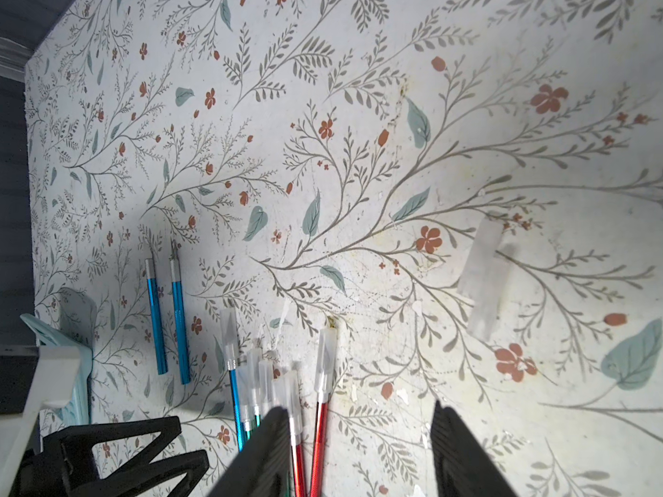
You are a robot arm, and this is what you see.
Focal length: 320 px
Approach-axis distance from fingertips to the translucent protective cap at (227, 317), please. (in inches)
Approximately 6.3 in.
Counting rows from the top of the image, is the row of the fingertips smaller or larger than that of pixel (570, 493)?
The row number is smaller for the fingertips.
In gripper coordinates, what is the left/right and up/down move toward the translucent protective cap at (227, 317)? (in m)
Move 0.121 m to the left and 0.093 m down.
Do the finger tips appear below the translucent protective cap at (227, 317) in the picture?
Yes.
